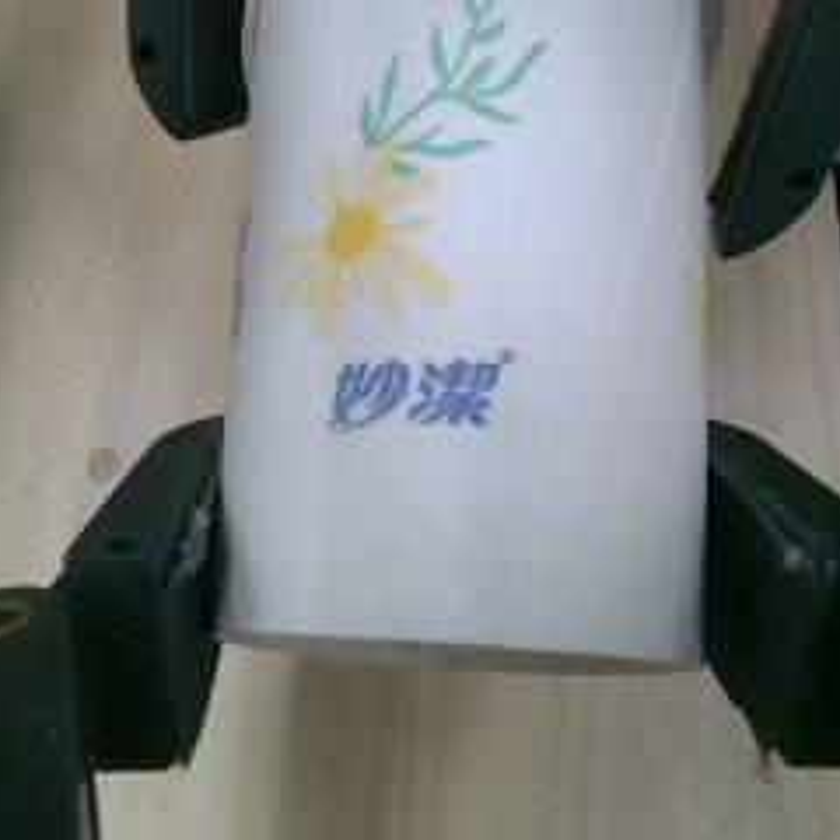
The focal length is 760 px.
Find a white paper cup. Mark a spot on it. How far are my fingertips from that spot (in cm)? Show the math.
Where the fingertips would meet: pixel (443, 470), depth ≈ 11.4 cm
White paper cup: pixel (467, 432), depth ≈ 5.9 cm
Ahead = object depth - fingertip depth = 5.9 - 11.4 = -5.5 cm
Right of the fingertips ≈ -0.3 cm
Down from the fingertips ≈ -0.7 cm
Total distance = √(ahead² + right² + down²) = √((-5.5)² + (-0.3)² + (-0.7)²) = 5.6 cm
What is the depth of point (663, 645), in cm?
6.4
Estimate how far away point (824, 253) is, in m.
0.173
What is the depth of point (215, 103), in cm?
11.5
